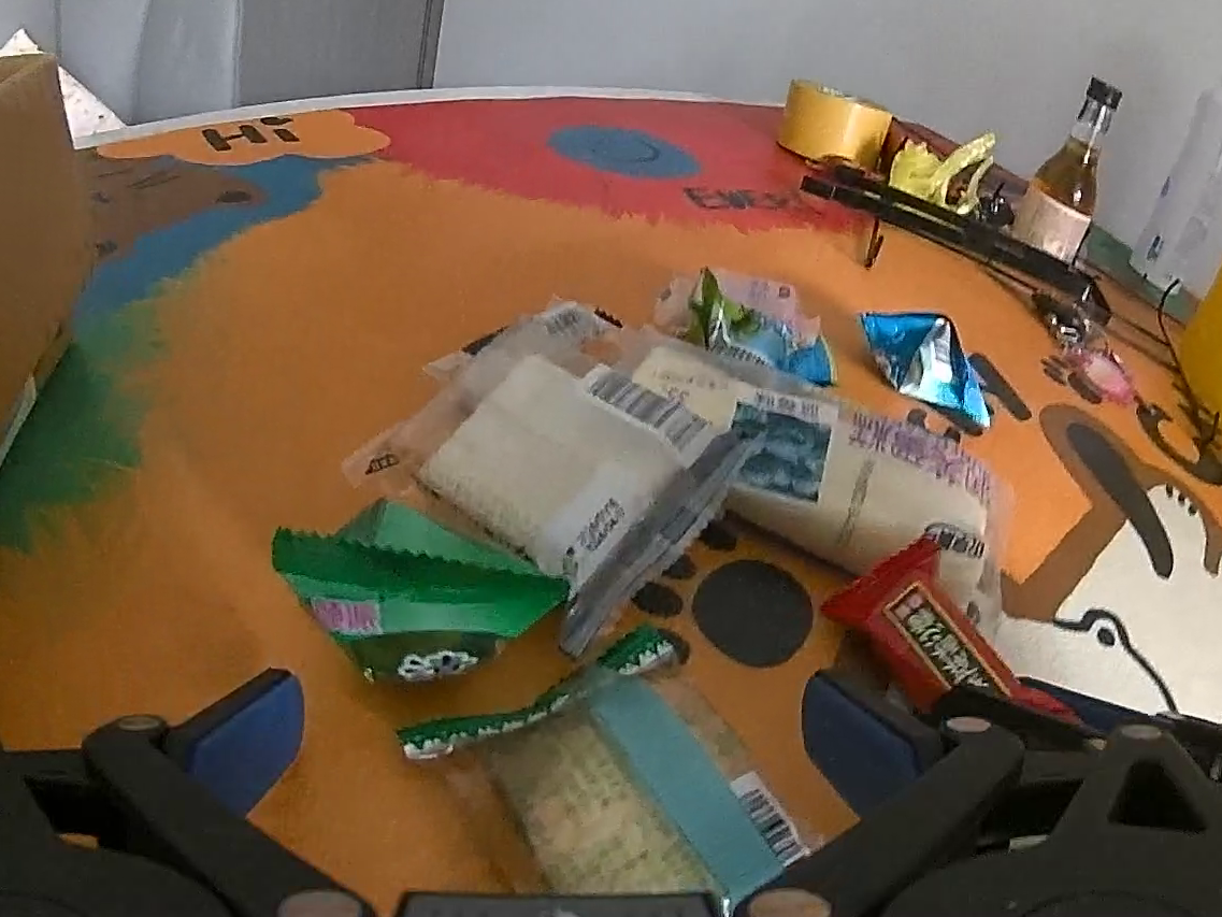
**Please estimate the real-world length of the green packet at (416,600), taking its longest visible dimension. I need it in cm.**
Approximately 4.7 centimetres.

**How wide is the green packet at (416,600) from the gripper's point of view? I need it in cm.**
About 3.2 centimetres across.

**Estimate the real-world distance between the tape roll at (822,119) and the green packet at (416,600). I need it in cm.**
About 50.0 centimetres apart.

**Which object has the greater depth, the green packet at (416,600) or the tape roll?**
The tape roll, it's more distant.

